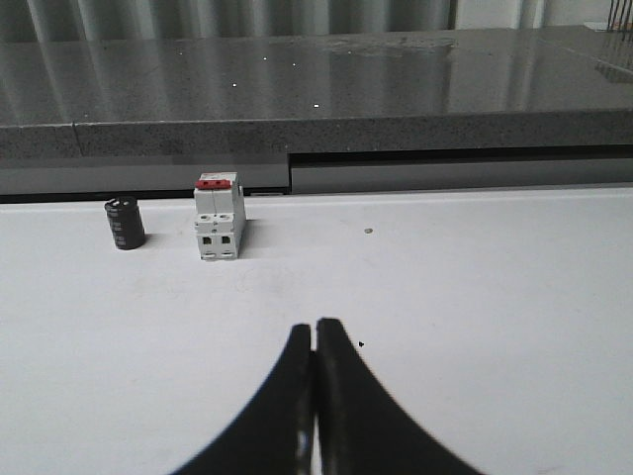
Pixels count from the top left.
the spot at (454,385) distance from viewpoint:
32 centimetres
the spot at (343,456) range from camera:
7 centimetres
Euclidean distance the spot at (55,295) to the spot at (245,228):
19 centimetres
